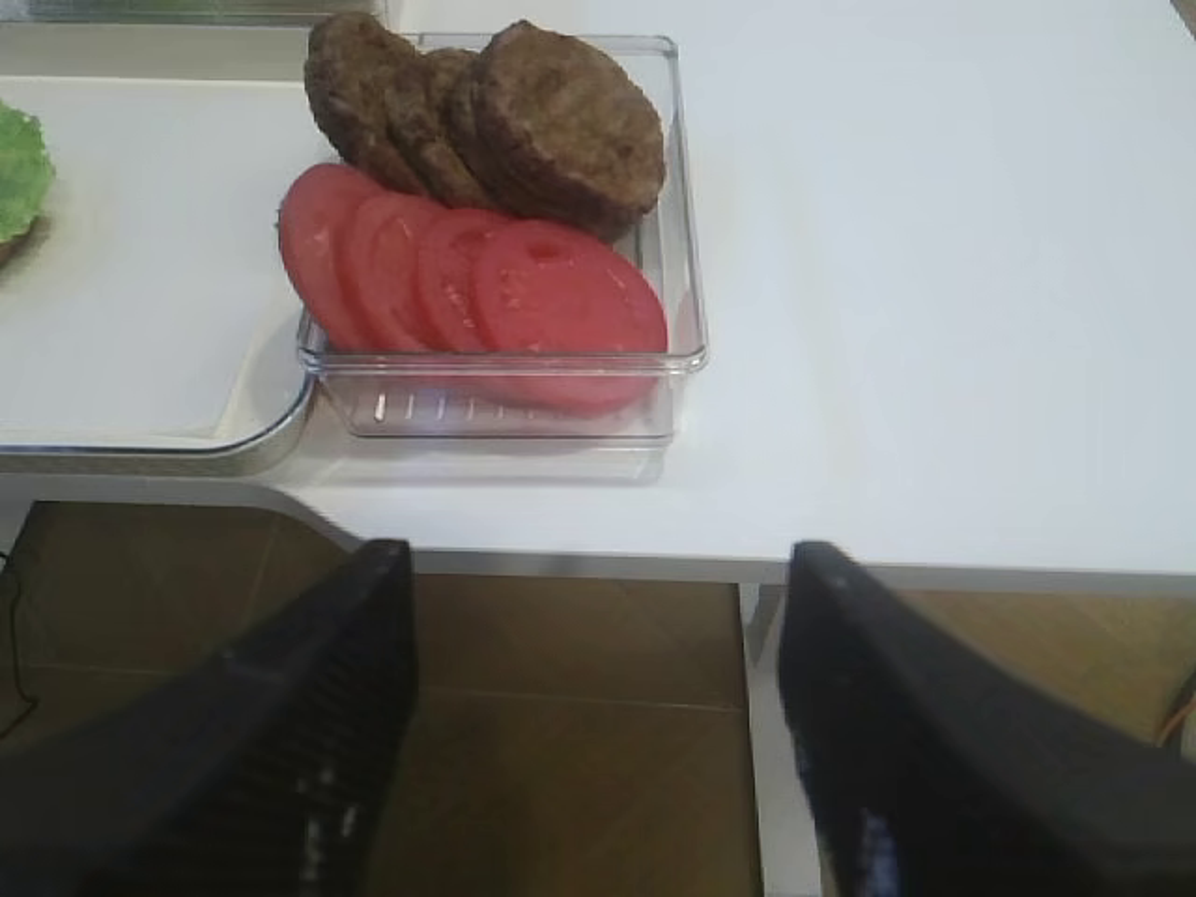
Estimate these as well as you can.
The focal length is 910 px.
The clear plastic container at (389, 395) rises 1.8 inches from the table.
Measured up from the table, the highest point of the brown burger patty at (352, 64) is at 3.0 inches.
